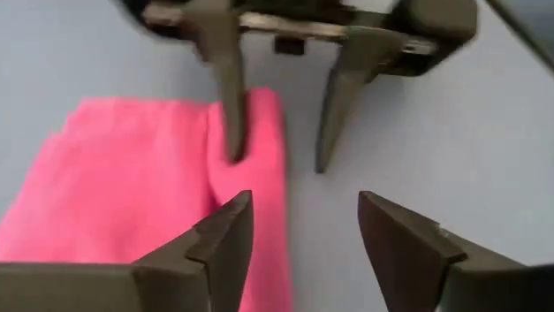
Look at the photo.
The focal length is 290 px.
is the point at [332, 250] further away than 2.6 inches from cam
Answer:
Yes.
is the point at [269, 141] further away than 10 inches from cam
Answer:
No.
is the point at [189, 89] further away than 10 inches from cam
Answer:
No.
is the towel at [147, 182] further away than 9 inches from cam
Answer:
No.
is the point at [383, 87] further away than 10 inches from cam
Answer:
No.
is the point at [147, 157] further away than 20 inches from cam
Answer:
No.
